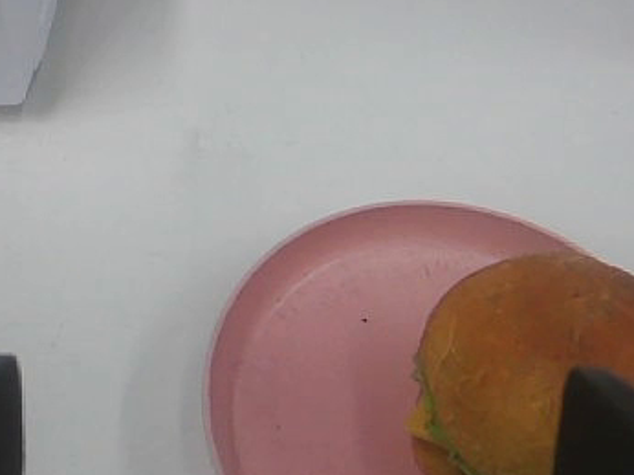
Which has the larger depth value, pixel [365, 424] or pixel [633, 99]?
pixel [633, 99]

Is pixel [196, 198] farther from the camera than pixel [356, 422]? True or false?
true

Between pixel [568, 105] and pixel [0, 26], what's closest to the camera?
pixel [0, 26]

